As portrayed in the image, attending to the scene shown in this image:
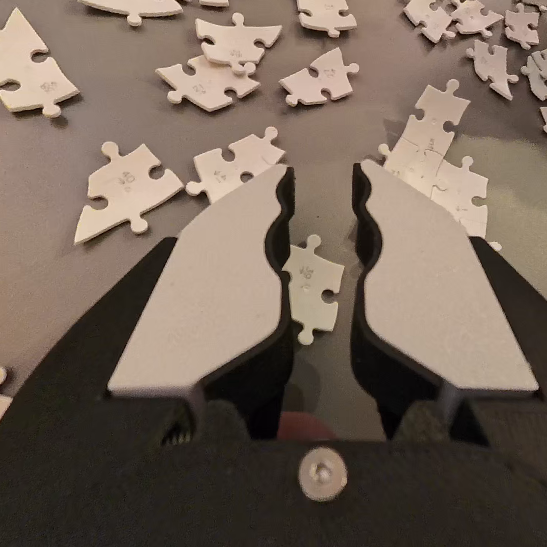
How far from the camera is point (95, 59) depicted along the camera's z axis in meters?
0.158

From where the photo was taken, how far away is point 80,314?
144 millimetres

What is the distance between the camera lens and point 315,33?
18.3 cm

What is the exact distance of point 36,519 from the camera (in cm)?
5.9

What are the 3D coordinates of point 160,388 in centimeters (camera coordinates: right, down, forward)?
(-1.7, 1.7, 7.0)

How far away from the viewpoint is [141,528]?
53 mm

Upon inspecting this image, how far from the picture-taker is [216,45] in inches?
6.54

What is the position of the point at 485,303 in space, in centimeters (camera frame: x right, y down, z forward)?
(4.1, 0.5, 7.4)

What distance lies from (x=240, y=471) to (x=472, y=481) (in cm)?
2.8

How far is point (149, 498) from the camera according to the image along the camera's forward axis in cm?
5.5

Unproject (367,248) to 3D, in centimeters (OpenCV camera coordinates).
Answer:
(2.5, -0.8, 10.1)

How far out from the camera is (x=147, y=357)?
0.074 m

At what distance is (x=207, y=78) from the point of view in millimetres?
165

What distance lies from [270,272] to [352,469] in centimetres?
4.2

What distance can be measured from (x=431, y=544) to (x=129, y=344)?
0.176ft
